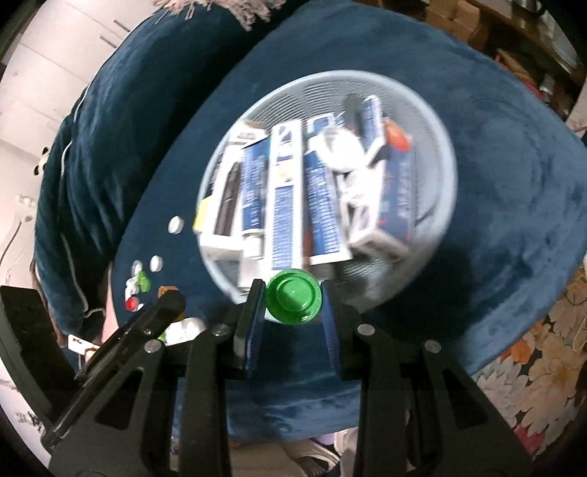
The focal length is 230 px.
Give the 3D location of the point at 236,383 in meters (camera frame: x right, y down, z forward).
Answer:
(-0.067, 0.186, 0.229)

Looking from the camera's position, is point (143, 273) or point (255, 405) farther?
point (143, 273)

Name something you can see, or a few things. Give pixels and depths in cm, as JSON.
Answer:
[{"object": "green cap", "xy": [293, 301], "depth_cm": 12.1}]

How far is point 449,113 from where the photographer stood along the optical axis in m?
0.182

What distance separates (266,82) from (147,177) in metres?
0.363

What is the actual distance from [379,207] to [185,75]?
50.8cm

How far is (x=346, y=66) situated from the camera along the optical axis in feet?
0.892

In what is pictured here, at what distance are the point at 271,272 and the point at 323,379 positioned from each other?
0.141 meters

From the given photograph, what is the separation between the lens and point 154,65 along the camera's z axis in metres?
0.318

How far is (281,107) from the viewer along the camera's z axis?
23.1cm

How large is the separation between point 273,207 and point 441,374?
132 millimetres

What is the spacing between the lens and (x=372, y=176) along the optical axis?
13.8 centimetres

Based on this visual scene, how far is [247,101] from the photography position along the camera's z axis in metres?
0.364

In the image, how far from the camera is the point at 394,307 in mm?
178

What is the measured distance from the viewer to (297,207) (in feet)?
0.468

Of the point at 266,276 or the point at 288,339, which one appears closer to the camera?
the point at 266,276

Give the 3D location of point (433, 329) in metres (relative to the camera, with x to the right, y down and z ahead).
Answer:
(0.125, 0.083, 0.154)

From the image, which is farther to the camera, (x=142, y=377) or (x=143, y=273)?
(x=143, y=273)
